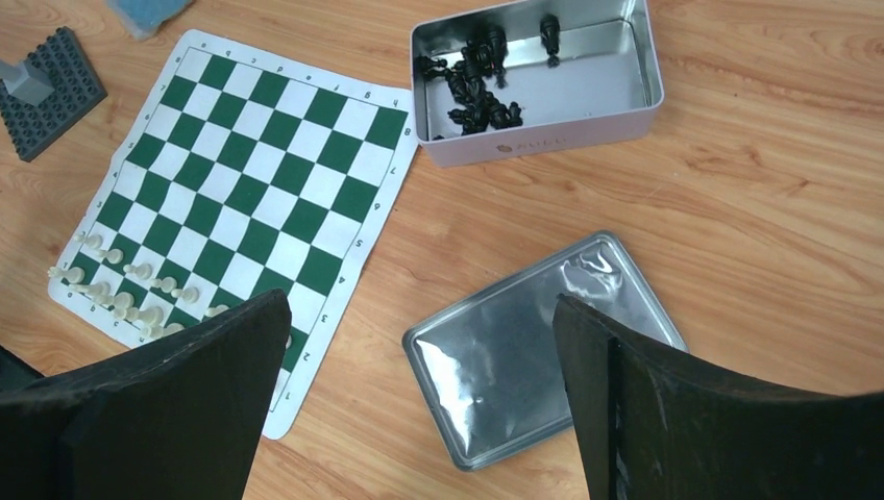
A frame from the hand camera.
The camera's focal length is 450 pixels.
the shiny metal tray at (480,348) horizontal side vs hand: right
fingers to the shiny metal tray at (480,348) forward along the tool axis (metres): 0.086
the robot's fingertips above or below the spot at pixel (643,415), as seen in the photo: above
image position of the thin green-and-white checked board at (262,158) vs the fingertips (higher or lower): higher
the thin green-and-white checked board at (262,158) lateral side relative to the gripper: left
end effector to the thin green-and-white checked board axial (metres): 0.276
